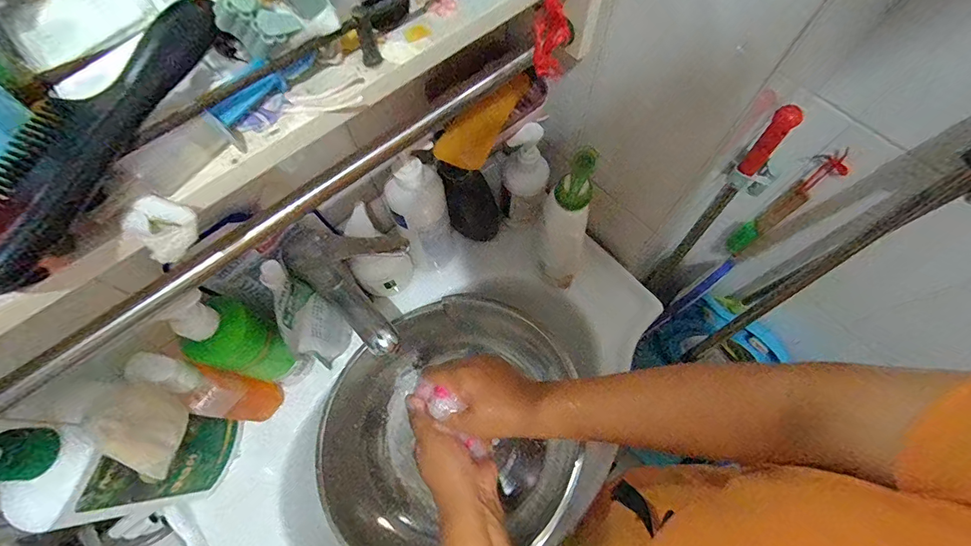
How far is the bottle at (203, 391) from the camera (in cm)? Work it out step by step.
Edge pixels: (124, 368), (279, 408)
Physical size ~ 16.6 cm
Size in pixels = sqrt((279 - 124)**2 + (408 - 368)**2) = 160 px
Focal length ~ 430 px
Distance = focal length * physical size / size in pixels = 430 * 16.6 / 160 = 44.6 cm
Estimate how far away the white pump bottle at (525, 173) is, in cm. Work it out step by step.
Edge pixels: (529, 122), (521, 225)
Physical size ~ 12.6 cm
Size in pixels = sqrt((529 - 521)**2 + (225 - 122)**2) = 103 px
Distance = focal length * physical size / size in pixels = 430 * 12.6 / 103 = 52.6 cm
